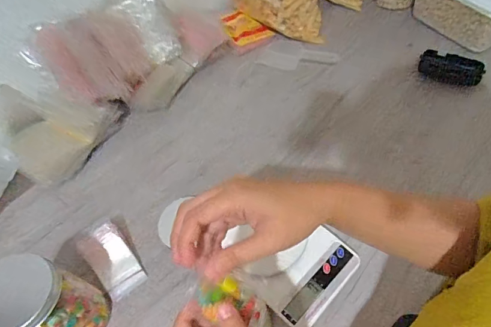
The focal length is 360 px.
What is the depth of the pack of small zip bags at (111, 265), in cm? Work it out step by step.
Edge pixels: (88, 227), (132, 291)
Actual size ≈ 10.9 cm
Size in pixels = √((132 - 88)² + (291 - 227)²) = 78 px
Distance from the camera = focal length × actual size / size in pixels = 360 × 10.9 / 78 = 50.3 cm
